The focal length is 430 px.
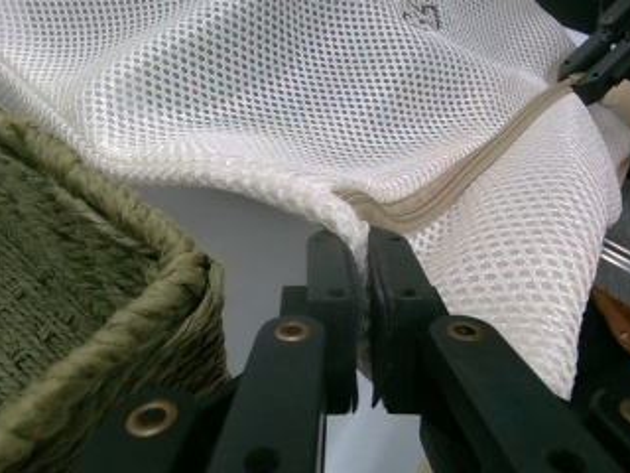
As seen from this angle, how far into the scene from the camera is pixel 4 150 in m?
0.10

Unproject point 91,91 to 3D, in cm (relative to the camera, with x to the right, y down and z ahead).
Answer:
(-9.4, -6.1, 17.8)

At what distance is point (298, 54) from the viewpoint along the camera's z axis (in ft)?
0.72

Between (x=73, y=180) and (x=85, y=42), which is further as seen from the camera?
(x=85, y=42)

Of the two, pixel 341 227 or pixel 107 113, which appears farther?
pixel 107 113

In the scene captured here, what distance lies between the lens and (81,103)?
17.7cm

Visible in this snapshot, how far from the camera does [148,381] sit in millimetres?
81

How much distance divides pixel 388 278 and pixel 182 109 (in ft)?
0.48

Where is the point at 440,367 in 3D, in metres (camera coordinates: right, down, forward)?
(0.020, 0.021, 0.067)

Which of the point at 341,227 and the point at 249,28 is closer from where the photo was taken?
the point at 341,227

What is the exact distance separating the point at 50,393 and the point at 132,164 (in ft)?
0.41

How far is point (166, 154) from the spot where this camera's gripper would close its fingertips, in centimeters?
9.6

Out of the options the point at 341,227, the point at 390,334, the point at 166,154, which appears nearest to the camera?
the point at 390,334

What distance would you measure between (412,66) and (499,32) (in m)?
0.09

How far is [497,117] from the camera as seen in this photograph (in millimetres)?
243

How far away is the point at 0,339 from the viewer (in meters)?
0.17

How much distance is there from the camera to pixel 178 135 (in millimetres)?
186

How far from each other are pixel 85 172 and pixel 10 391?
131 mm

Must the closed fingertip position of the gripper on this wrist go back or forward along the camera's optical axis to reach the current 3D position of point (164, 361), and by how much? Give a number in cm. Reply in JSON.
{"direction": "back", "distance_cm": 3.2}

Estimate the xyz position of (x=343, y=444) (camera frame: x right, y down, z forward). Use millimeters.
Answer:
(12, 86, 176)

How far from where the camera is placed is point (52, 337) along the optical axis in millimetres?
180

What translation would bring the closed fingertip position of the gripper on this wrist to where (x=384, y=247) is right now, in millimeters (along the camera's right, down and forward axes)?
(7, -5, -15)

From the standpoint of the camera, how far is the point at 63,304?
189mm

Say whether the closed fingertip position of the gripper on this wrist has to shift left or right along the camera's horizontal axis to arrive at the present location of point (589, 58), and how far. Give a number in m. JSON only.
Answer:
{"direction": "right", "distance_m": 0.166}

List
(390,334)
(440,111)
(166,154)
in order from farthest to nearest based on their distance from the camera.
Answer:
1. (440,111)
2. (166,154)
3. (390,334)

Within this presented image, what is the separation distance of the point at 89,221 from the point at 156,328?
29 millimetres

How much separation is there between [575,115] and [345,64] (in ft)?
0.44
